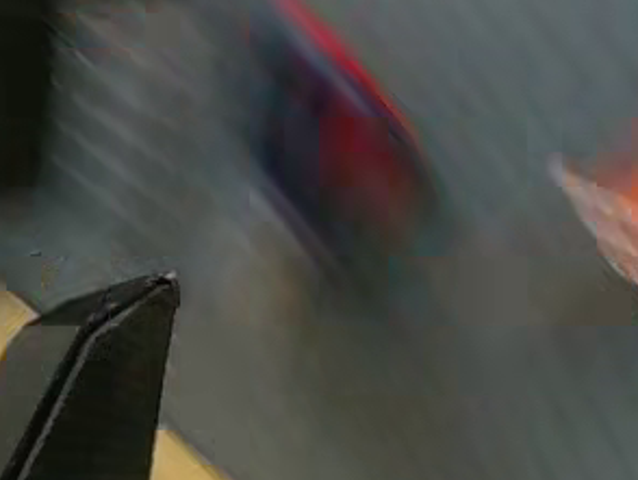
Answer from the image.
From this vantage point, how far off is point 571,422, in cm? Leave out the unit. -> 30.1
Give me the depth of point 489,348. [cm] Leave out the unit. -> 32.2
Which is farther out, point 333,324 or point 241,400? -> point 241,400
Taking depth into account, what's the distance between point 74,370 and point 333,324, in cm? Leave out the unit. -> 31.2
